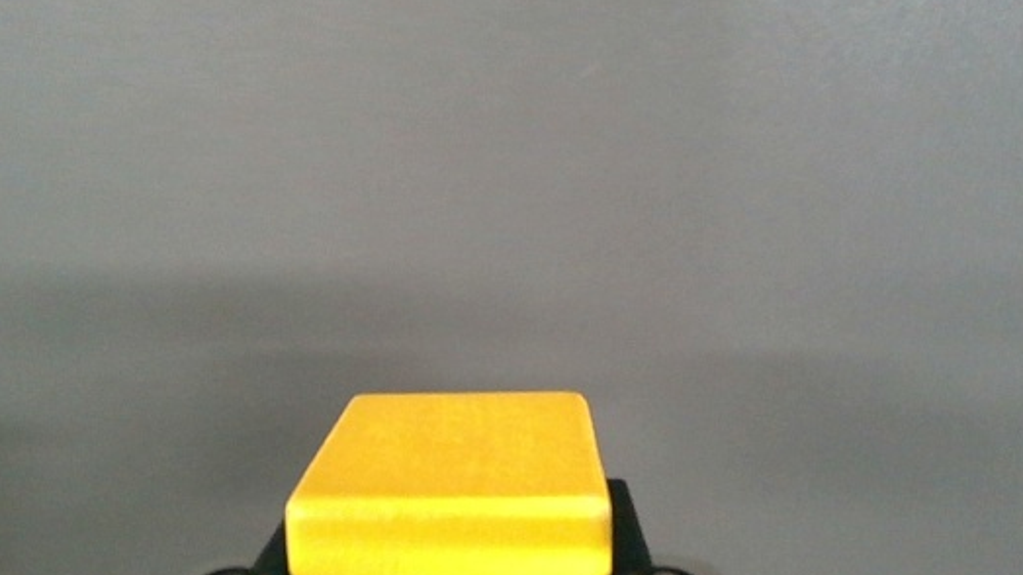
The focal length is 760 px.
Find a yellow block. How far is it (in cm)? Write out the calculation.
Position in the image: (448, 517)
Edge pixels: (290, 560), (609, 560)
Span in pixels = 609 − 290 = 319 px
Physical span ≈ 5.0 cm
Depth = focal length × physical span / span in pixels = 760 × 5.0 / 319 = 11.9 cm
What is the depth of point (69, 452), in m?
0.358
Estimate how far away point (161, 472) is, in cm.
35.7
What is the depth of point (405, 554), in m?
0.117
